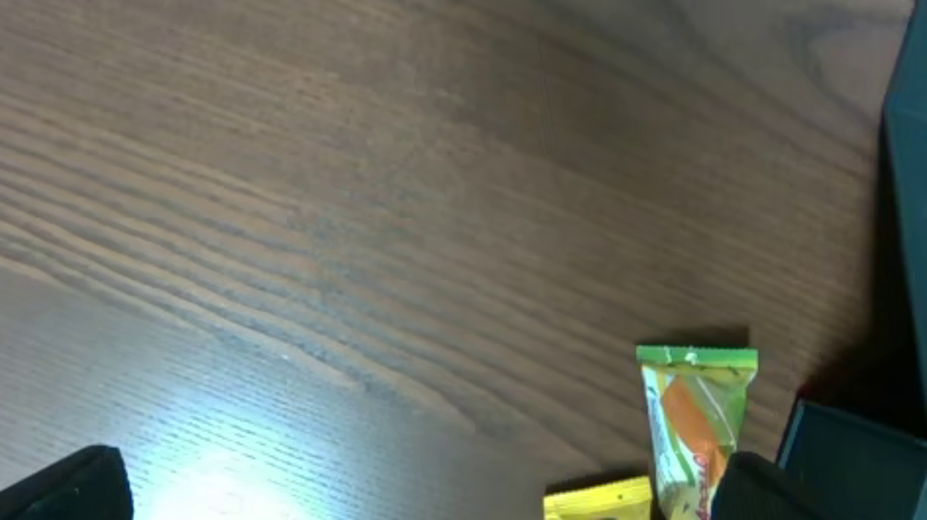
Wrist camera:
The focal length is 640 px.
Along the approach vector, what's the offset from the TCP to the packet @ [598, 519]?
15.4 cm more.
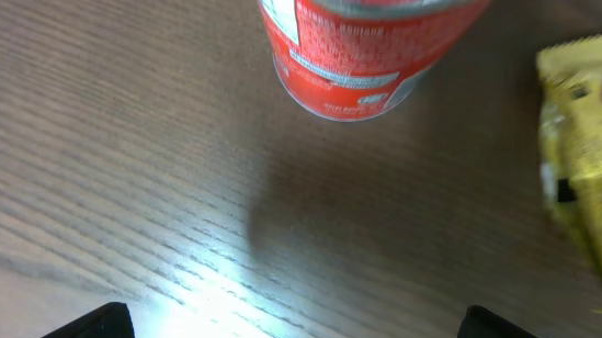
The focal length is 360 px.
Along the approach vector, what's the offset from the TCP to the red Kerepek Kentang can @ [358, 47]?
1.7 cm more.
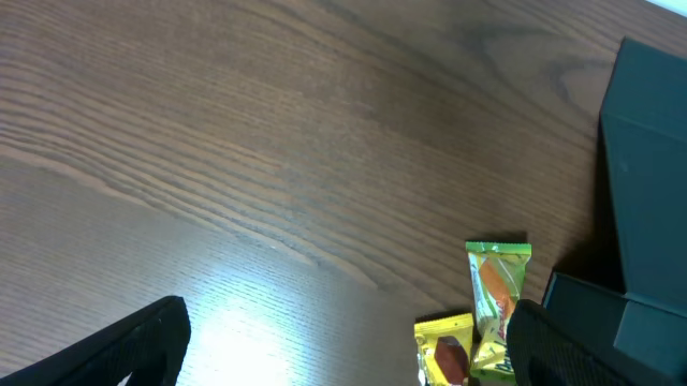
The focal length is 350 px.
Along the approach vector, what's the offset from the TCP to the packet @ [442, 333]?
15.6 cm more.
